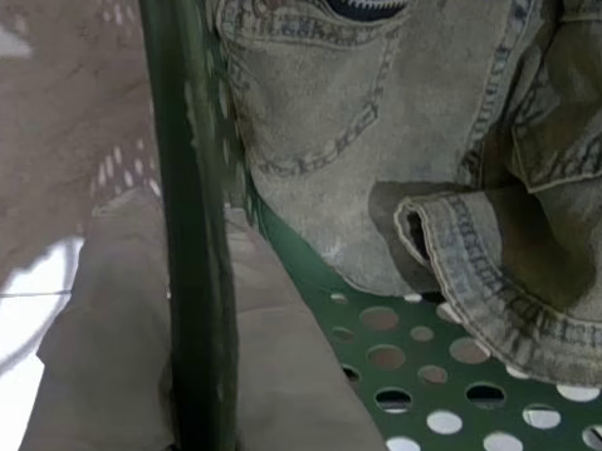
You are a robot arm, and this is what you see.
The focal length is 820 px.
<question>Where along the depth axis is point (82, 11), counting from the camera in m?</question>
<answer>0.752 meters</answer>
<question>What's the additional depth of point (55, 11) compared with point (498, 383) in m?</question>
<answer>0.420 meters</answer>
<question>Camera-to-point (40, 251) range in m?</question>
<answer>0.739 meters</answer>
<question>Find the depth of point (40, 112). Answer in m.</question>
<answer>0.739 meters</answer>
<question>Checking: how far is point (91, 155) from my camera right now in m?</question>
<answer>0.753 meters</answer>
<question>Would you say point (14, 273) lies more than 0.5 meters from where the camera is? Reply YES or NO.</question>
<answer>YES</answer>
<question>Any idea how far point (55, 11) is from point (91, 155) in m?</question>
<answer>0.139 meters</answer>
